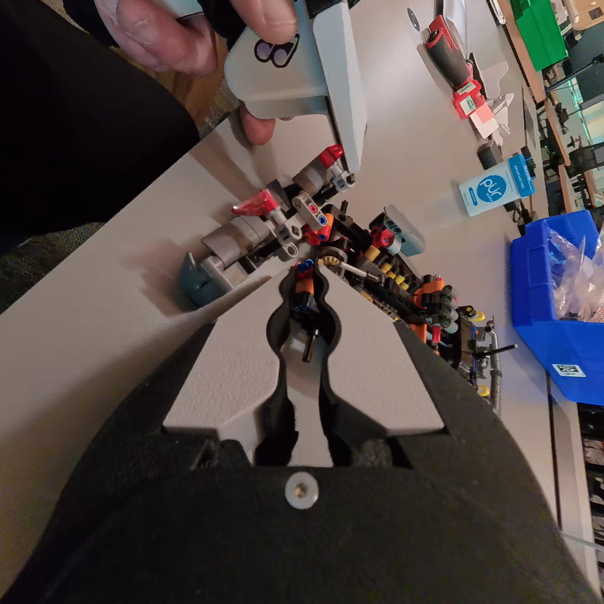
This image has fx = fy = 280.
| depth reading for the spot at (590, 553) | 17 inches |
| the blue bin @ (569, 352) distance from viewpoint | 16 inches |
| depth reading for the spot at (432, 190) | 13 inches |
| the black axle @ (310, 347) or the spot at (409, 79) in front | the black axle @ (310, 347) |
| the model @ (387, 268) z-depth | 7 inches |
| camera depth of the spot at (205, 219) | 6 inches |
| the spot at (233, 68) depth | 5 inches |
